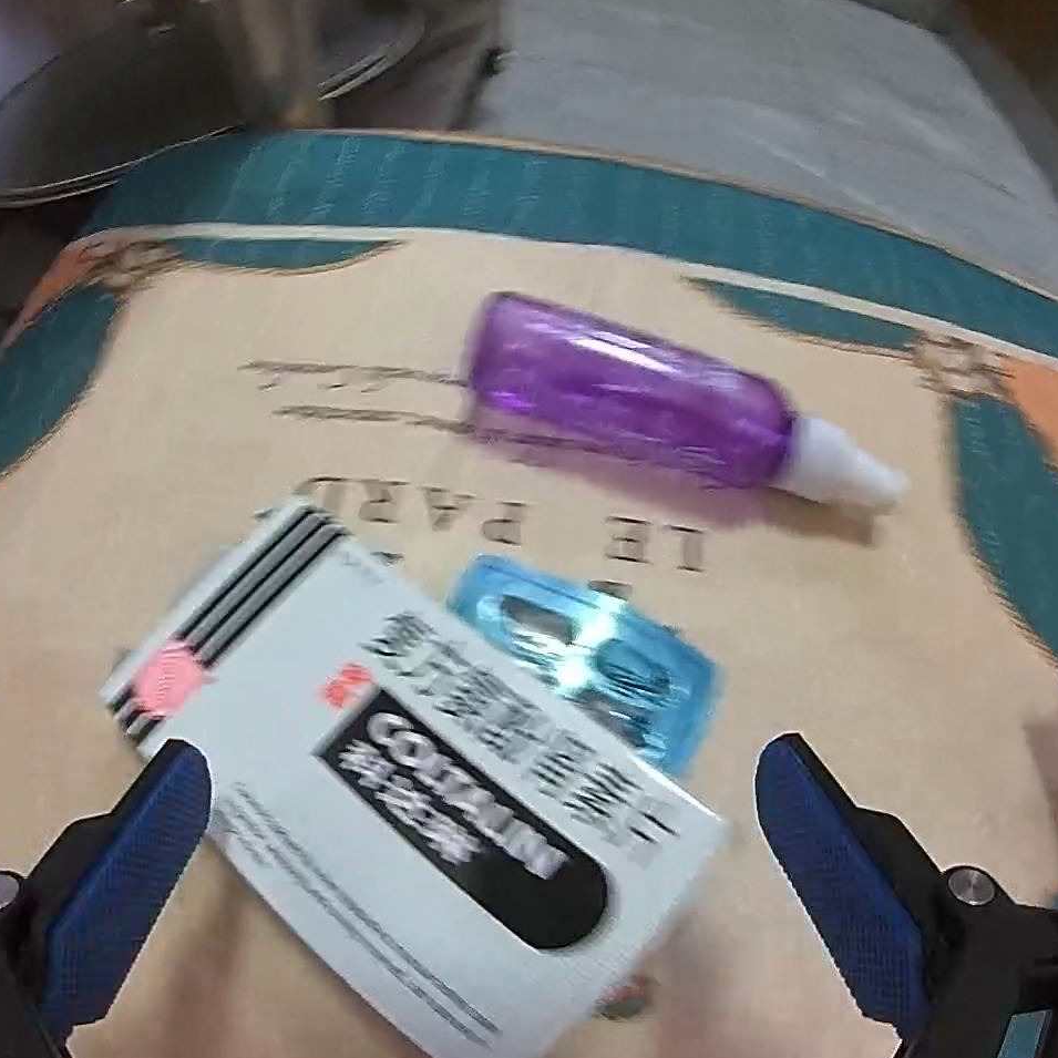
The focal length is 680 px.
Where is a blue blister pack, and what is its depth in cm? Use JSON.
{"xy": [586, 654], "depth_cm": 15.8}
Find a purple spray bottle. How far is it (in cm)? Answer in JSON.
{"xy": [628, 412], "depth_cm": 16.8}
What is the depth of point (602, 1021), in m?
0.130
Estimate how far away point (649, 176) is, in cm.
23.5
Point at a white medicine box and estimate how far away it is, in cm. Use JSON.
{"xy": [417, 810], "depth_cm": 12.3}
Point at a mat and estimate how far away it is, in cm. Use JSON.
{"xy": [67, 610], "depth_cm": 17.1}
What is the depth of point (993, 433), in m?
0.189
